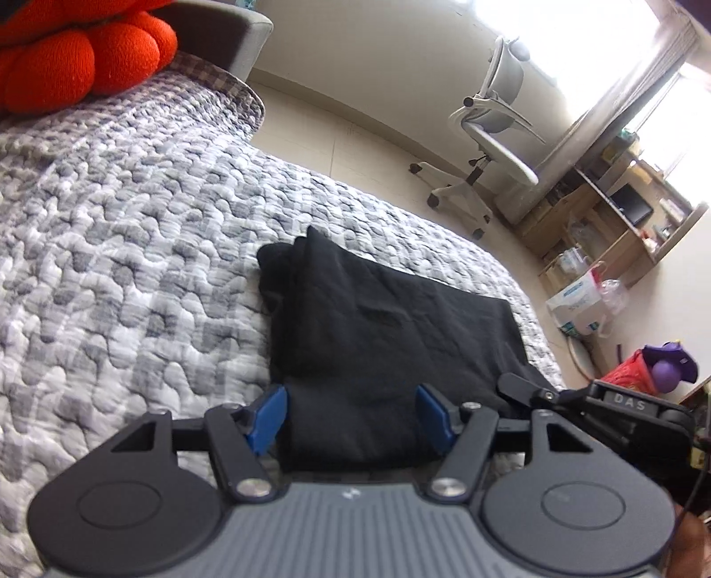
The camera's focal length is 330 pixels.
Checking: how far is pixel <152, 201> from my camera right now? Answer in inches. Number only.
8.3
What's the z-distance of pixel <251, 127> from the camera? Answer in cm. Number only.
51.5
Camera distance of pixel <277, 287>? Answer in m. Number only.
0.219
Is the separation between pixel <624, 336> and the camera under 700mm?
no
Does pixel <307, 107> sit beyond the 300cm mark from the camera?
no
